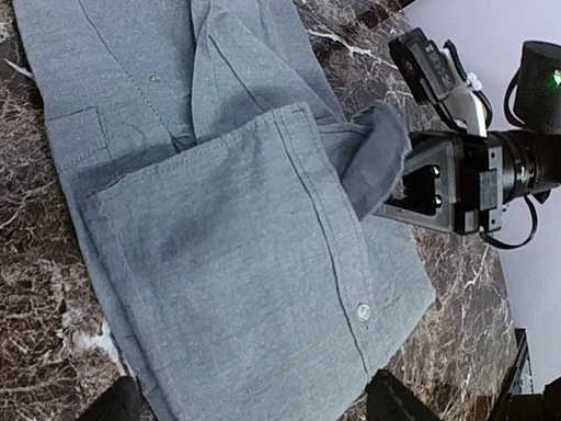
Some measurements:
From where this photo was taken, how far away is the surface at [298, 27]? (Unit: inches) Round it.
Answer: 13 in
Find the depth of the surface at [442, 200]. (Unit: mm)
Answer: 249 mm
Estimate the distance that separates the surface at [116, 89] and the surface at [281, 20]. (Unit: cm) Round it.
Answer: 19 cm
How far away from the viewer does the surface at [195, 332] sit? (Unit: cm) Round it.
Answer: 18 cm
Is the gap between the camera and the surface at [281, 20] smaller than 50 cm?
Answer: yep
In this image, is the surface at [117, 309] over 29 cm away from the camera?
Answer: nope
